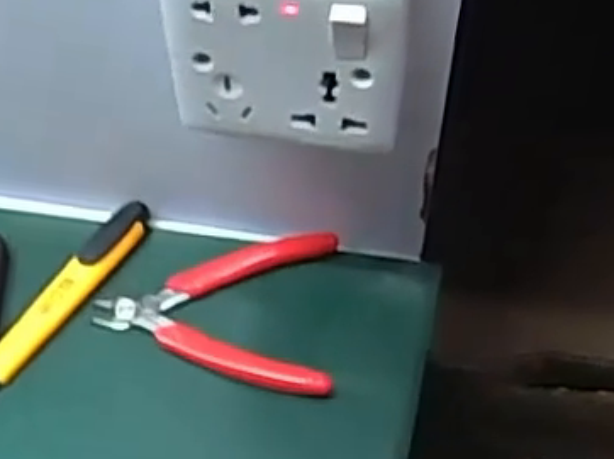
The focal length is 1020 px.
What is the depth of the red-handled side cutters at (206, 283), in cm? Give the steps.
Endpoints: (92, 323), (336, 236)
True size ≈ 12.8 cm
Size in pixels = √((336 - 92)² + (323 - 236)²) = 259 px
Depth = focal length × true size / size in pixels = 1020 × 12.8 / 259 = 50.4 cm
